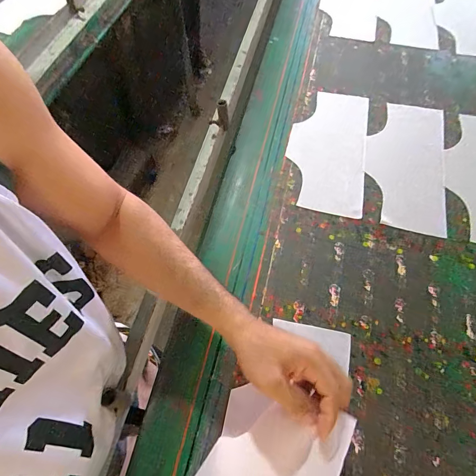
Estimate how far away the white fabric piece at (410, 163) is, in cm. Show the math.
Opposite edges: (404, 105), (408, 231)
True size ≈ 24.5 cm
Size in the image = √((408 − 404)² + (231 − 105)²) = 126 px
Focal length ≈ 320 px
Depth = focal length × true size ÷ size in the image = 320 × 24.5 ÷ 126 = 62.2 cm
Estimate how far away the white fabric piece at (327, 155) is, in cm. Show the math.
Opposite edges: (327, 93), (321, 212)
True size ≈ 24.0 cm
Size in the image = √((327 − 321)² + (212 − 93)²) = 119 px
Depth = focal length × true size ÷ size in the image = 320 × 24.0 ÷ 119 = 64.5 cm
